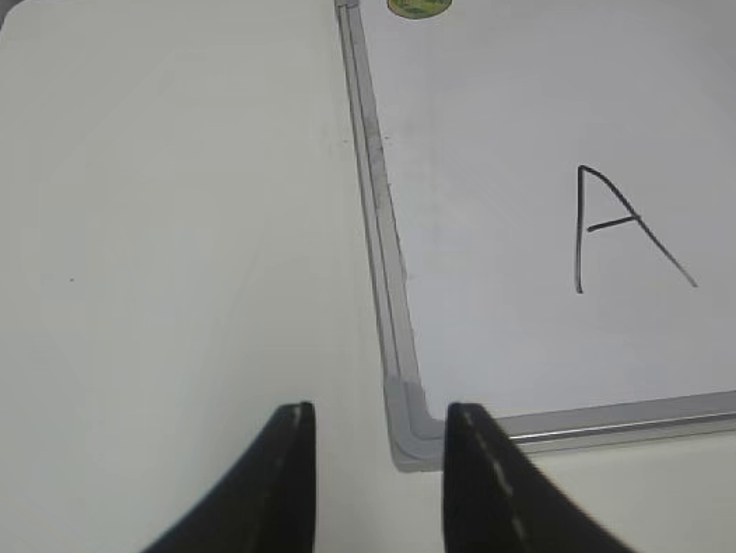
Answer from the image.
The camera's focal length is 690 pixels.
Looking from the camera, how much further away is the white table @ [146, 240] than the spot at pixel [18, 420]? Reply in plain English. It's 7.2 cm deeper.
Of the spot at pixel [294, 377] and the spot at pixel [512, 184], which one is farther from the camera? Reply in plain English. The spot at pixel [512, 184] is farther.
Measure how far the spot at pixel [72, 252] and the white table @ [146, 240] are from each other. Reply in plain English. 4.8 cm
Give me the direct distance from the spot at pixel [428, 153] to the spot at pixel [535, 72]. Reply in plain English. 11.3 cm or so.
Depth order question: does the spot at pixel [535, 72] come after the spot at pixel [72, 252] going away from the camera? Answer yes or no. Yes.
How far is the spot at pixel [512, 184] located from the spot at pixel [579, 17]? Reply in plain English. Around 19.0 cm, point to point.
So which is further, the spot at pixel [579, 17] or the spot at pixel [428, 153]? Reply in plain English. The spot at pixel [579, 17], by depth.
